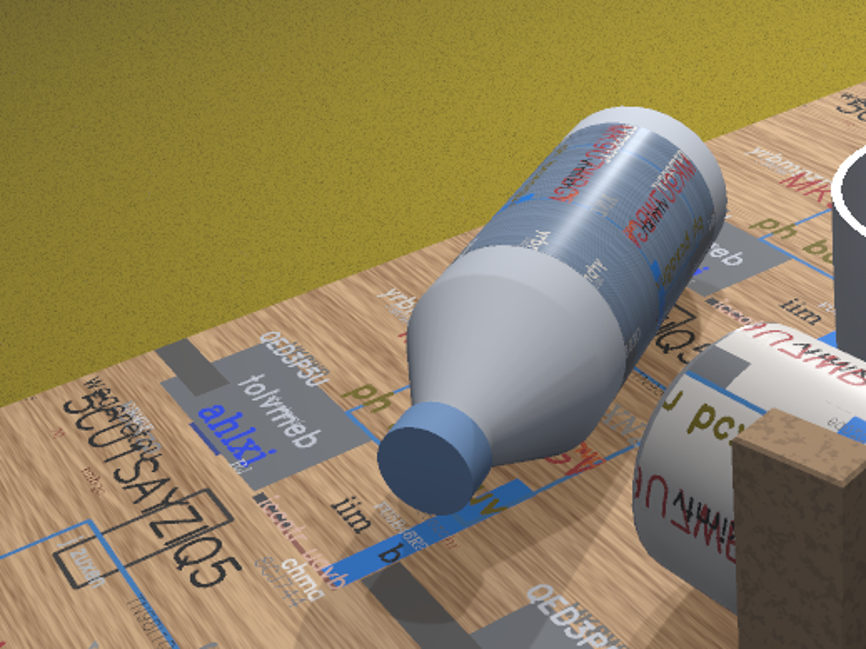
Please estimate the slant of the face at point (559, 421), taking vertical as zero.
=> 11 deg
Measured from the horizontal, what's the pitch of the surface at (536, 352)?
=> 54 deg
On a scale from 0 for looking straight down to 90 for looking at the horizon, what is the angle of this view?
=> 59 deg
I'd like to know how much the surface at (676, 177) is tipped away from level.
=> 49 deg
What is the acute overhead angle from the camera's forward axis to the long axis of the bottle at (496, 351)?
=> 30 deg
